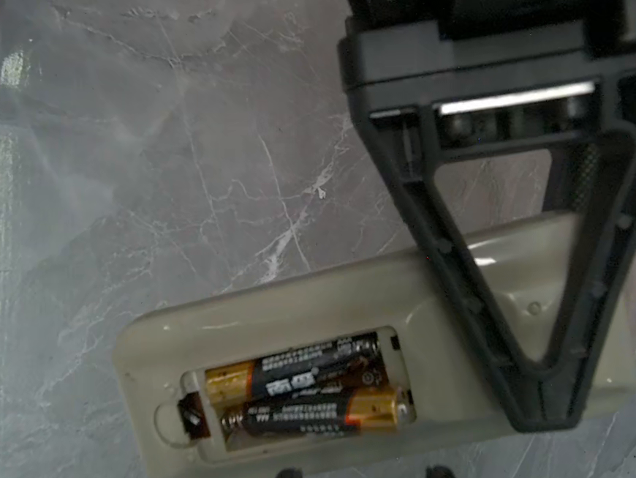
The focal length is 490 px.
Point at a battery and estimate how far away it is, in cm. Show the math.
Pixel: (364, 410)
Edges: (223, 416), (412, 407)
Apparent span = sqrt((412 - 223)^2 + (416 - 407)^2) = 189 px
Real span ≈ 4.9 cm
Depth = focal length * real span / apparent span = 490 * 4.9 / 189 = 12.7 cm
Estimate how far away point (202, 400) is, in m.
0.126
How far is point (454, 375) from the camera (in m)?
0.119
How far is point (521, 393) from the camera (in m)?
0.111
